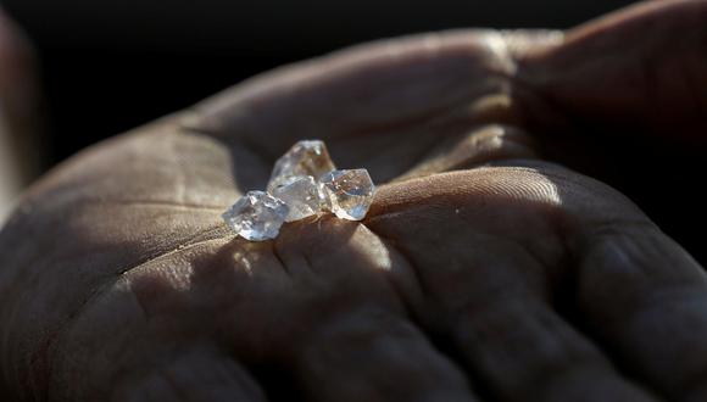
> I wonder if pixel (x=445, y=74) is further away from the camera than pixel (x=249, y=238). Yes or no?
yes
> Tell me the distance from the viewpoint to the diamond cluster at (x=301, y=194). Use centimeters. Just the number.
19.1
> The diamond cluster at (x=301, y=194) to pixel (x=399, y=88), how far? Use centimeters. Just the number.
4.7
